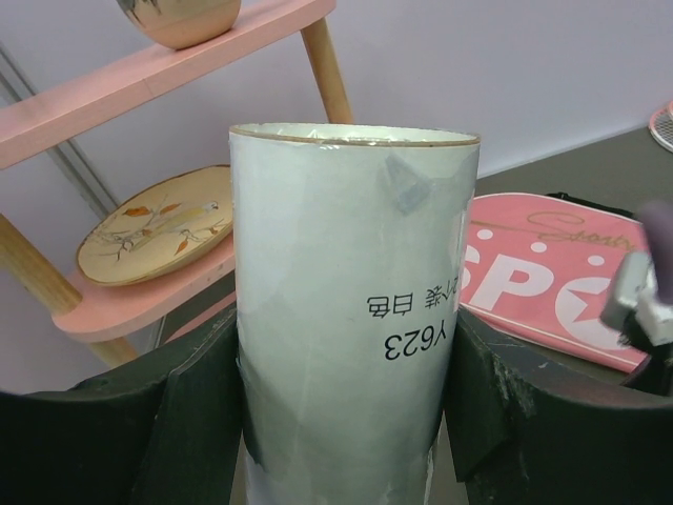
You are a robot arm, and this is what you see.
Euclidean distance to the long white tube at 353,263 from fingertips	7.0 cm
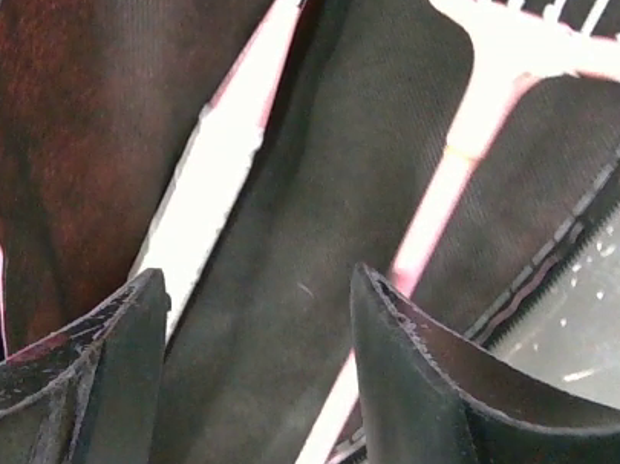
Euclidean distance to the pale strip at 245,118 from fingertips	7.8 cm
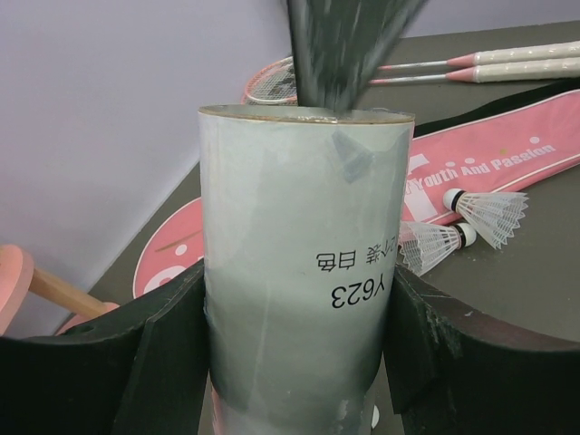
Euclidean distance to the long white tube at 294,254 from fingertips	6.8 cm
